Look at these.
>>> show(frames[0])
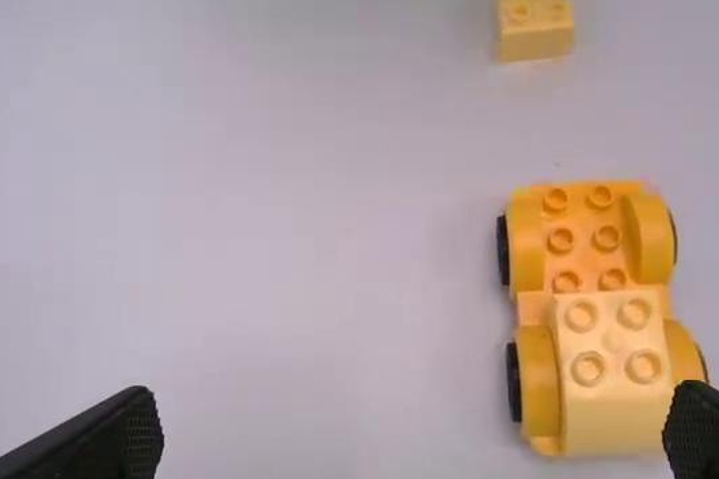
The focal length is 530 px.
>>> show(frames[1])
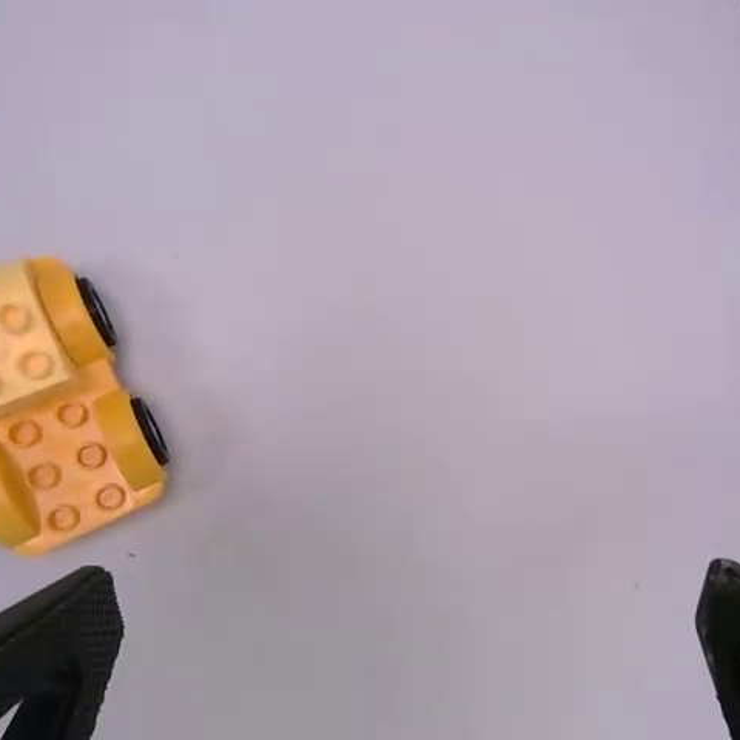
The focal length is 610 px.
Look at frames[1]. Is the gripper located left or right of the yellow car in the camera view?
right
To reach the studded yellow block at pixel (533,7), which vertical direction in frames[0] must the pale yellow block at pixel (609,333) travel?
up
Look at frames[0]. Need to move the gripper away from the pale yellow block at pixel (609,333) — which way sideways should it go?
left
